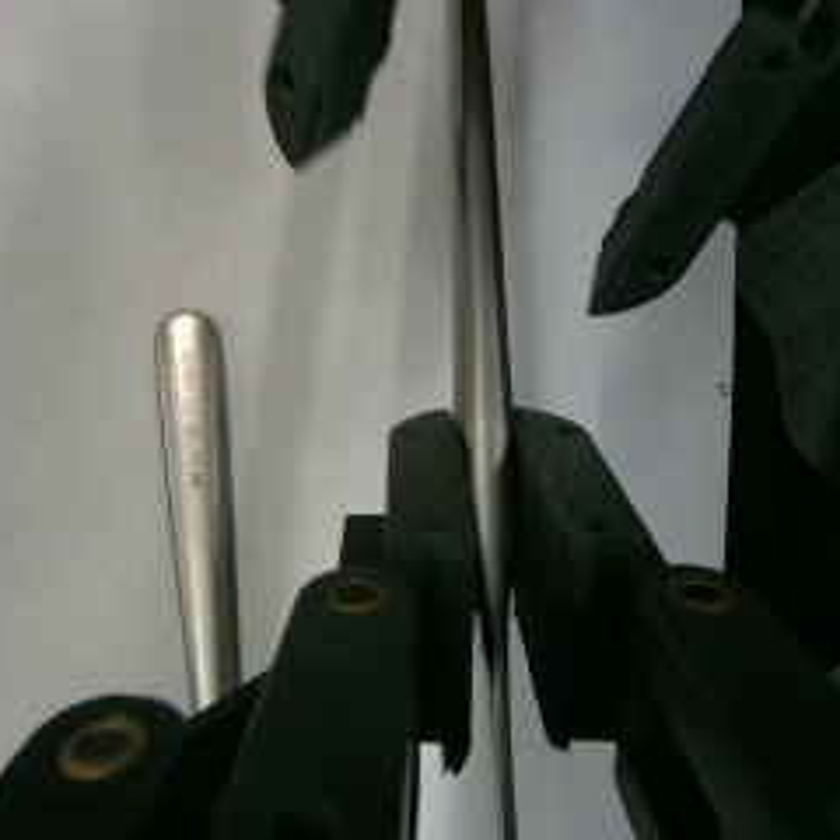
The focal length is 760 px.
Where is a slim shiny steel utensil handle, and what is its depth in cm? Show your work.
Location: (190, 355)
Edges: (172, 512), (228, 507)
Apparent span = √((228 - 172)² + (512 - 507)²) = 56 px
True span ≈ 1.2 cm
Distance = focal length · true span / apparent span = 760 · 1.2 / 56 = 16.3 cm
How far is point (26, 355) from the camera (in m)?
0.162
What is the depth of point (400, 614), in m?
0.067
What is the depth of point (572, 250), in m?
0.174
